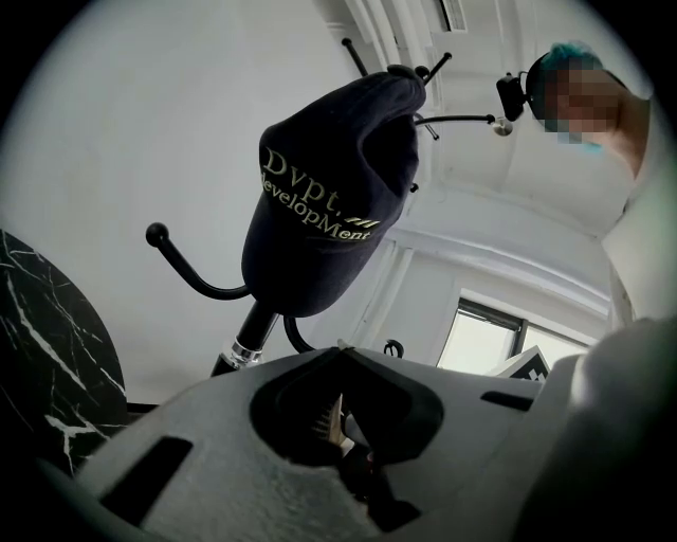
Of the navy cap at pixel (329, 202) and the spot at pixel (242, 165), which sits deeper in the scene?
The spot at pixel (242, 165) is the farther one.
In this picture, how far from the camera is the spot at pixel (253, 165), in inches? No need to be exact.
About 23 in from the camera.
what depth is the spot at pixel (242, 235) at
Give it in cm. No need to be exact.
About 67 cm.
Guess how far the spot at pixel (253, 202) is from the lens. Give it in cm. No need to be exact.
Maybe 66 cm.
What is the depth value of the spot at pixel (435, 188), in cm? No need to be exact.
Roughly 168 cm from the viewpoint.
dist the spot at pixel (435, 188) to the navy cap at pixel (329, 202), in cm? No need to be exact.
222 cm or so.
